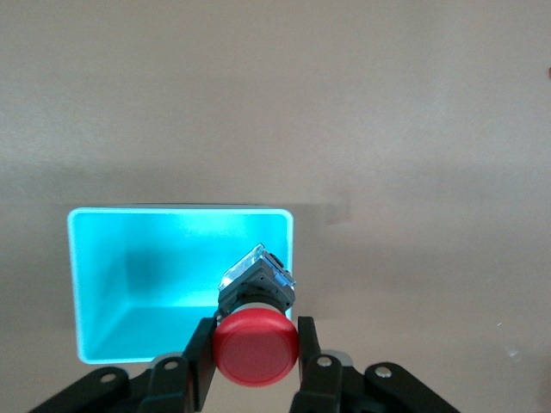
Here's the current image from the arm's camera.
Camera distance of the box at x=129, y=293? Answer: 11.3 inches.
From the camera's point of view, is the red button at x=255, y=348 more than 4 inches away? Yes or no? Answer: yes
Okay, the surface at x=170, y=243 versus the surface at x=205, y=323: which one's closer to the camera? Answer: The closer one is the surface at x=205, y=323.
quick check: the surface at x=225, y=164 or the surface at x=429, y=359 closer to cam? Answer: Closer: the surface at x=225, y=164
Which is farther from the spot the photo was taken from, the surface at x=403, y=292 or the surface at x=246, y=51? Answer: The surface at x=403, y=292, by depth.
